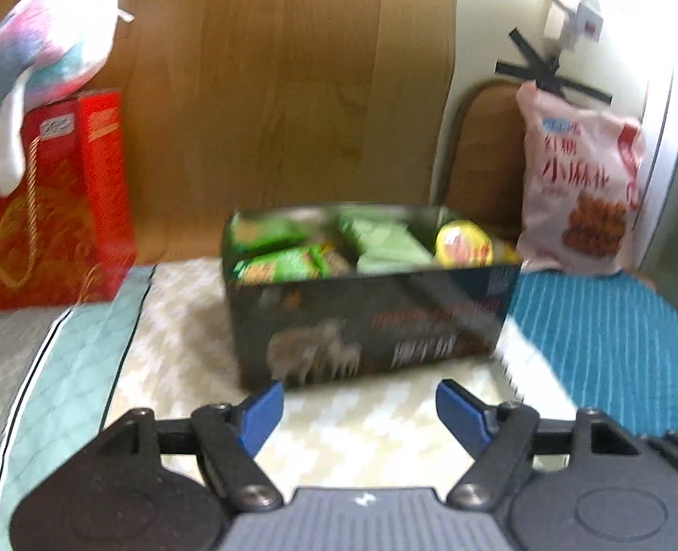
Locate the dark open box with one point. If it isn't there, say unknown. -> x=366, y=338
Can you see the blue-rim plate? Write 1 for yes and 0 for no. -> 0
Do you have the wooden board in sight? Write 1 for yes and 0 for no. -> 1
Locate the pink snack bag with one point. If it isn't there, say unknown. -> x=580, y=182
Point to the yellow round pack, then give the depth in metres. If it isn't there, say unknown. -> x=463, y=243, 0.26 m
